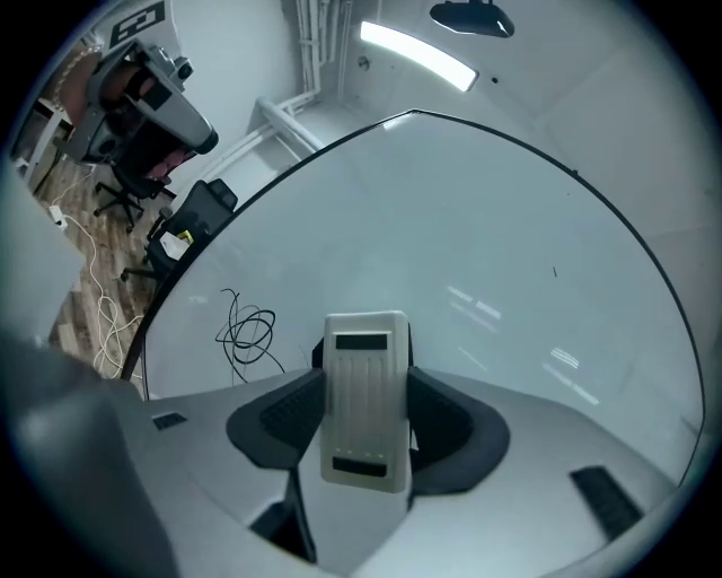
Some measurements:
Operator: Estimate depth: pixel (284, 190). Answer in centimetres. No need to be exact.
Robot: 26
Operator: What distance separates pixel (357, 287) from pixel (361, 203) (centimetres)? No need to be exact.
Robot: 11
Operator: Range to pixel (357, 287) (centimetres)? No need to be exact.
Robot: 15
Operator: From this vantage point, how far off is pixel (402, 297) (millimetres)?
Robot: 142
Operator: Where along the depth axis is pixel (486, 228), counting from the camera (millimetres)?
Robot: 149
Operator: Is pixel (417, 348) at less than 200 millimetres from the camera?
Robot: yes
